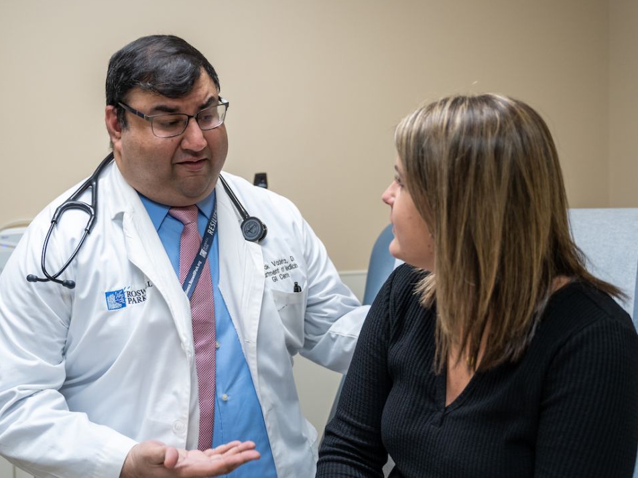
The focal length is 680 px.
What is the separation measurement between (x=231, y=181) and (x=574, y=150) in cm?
141

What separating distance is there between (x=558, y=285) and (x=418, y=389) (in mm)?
262

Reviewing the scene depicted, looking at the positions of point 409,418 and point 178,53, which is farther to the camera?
point 178,53

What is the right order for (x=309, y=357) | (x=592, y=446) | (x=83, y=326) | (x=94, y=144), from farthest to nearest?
(x=94, y=144)
(x=309, y=357)
(x=83, y=326)
(x=592, y=446)

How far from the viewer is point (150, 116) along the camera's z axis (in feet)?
4.37

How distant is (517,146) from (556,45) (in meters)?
1.71

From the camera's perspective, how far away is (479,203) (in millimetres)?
962

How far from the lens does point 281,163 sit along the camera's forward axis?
225 centimetres

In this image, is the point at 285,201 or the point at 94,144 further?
the point at 94,144

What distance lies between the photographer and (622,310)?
3.17 feet

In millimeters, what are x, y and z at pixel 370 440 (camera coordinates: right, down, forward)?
(86, 341, 1144)

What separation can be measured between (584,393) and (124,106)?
0.98 metres

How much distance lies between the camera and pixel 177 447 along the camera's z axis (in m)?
1.30

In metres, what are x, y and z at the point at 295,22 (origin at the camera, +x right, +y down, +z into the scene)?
(-0.08, -0.70, 2.22)

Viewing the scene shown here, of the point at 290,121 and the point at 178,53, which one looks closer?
the point at 178,53

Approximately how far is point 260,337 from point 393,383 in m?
0.41

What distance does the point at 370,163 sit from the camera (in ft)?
7.72

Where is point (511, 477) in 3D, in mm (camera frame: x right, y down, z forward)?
(266, 331, 947)

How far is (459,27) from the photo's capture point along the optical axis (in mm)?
2393

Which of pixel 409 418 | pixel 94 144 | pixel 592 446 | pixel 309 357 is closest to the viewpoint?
pixel 592 446

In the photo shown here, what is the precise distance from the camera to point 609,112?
2477mm

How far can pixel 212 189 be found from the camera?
150cm

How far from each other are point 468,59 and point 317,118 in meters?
0.59
